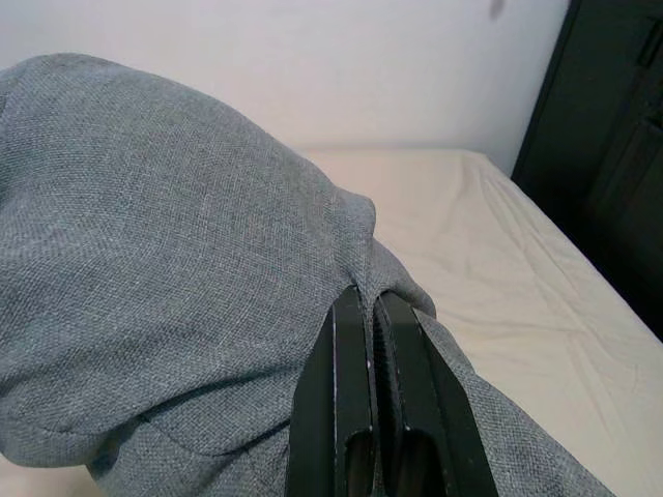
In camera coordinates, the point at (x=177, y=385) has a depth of 9.3 cm.
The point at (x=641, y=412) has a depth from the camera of 52.1 cm.
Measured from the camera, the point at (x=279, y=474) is 9.0 cm away.
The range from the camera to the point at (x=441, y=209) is 84.6 cm.
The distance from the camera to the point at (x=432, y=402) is 7.3 cm.
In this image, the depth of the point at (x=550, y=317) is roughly 64.0 cm.
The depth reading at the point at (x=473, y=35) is 88.4 cm.
